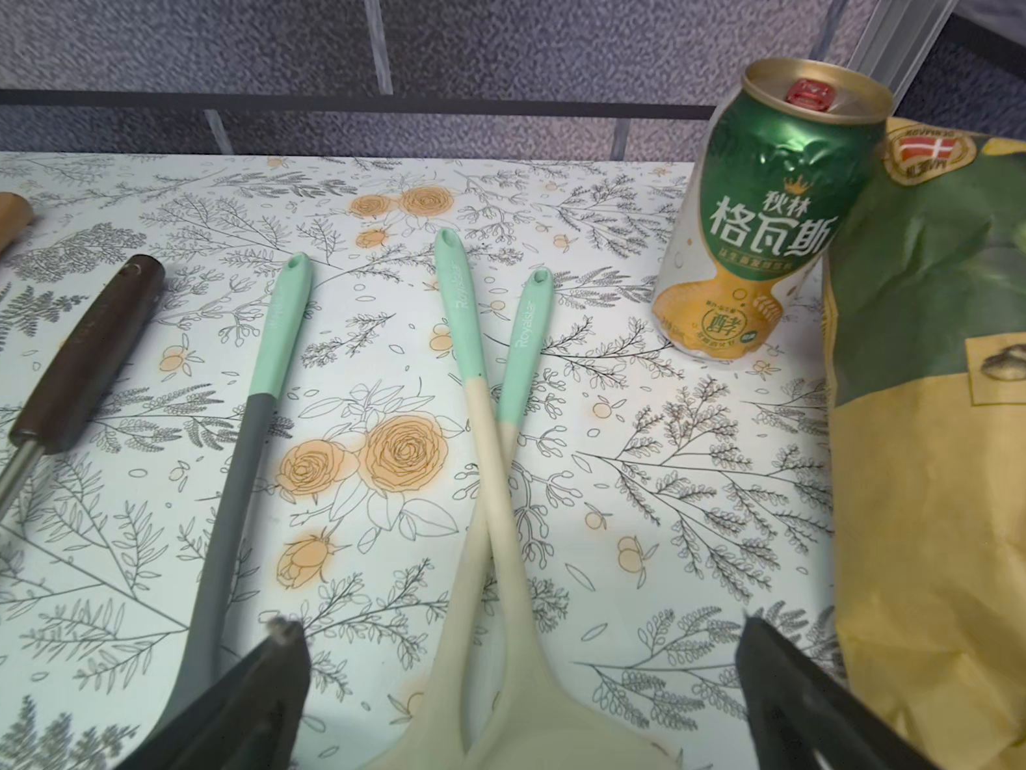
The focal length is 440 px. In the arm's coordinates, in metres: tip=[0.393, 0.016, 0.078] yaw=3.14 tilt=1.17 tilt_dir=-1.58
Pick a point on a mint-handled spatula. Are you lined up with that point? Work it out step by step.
Mint-handled spatula: pixel (426, 754)
Where the gripper would land if it went straight down: (515, 692)
Error right in the picture ≈ -0.027 m
Error up in the picture ≈ -0.015 m
Picture right, in the arm's axes = (cos(yaw), sin(yaw)) = (cos(3.14), sin(3.14)) = (-1.000, 0.002)
Picture up, in the arm's axes = (-sin(yaw), cos(yaw)) = (-0.002, -1.000)
Move = error right × picture right + error up × picture up = -0.027 × (-1.000, 0.002) + (-0.015) × (-0.002, -1.000) = (0.027, 0.015) m
Target = tip + move = (0.393, 0.016) + (0.027, 0.015) = (0.420, 0.031) m
Distance to move = √(0.027² + 0.015²) = 0.031 m
Lined up (within 0.02 m)? 0.031 ≥ 0.02, so no
